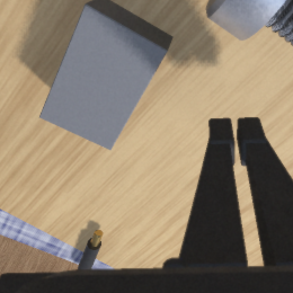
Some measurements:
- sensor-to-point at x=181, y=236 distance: 202mm
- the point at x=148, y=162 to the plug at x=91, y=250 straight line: 74mm
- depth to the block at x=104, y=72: 120mm
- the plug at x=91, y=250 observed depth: 208mm
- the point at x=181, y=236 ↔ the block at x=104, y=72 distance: 126mm
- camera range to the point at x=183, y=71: 134mm
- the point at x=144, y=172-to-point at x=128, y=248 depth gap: 42mm
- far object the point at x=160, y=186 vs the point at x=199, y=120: the point at x=160, y=186
